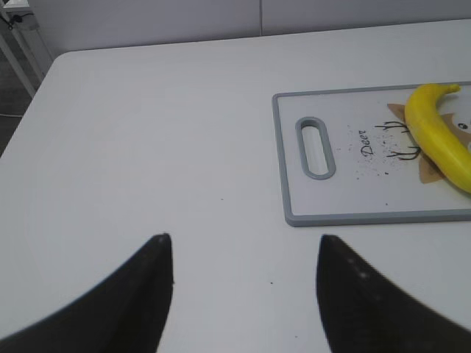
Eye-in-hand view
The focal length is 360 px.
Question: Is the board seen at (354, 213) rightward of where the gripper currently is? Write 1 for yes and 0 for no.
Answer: 1

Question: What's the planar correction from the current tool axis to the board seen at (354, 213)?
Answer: It's 125 mm to the right and 117 mm down.

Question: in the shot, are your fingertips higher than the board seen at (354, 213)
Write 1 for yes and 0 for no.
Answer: 0.

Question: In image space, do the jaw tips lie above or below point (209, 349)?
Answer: In the frame, the jaw tips are above point (209, 349).

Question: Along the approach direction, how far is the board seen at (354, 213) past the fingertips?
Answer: 254 mm or so.

